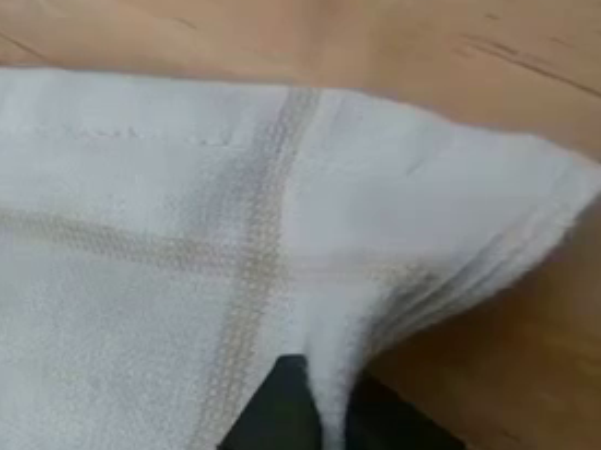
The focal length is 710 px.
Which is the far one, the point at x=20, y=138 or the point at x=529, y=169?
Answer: The point at x=20, y=138.
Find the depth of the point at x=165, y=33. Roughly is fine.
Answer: 13 cm.
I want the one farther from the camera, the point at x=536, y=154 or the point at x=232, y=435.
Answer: The point at x=536, y=154.
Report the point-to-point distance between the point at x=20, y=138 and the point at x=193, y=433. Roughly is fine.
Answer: 7 cm.
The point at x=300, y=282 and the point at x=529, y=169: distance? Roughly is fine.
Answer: 4 cm.
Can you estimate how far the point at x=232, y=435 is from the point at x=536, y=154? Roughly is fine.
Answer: 6 cm.
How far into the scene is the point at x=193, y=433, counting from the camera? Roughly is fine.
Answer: 12 cm.
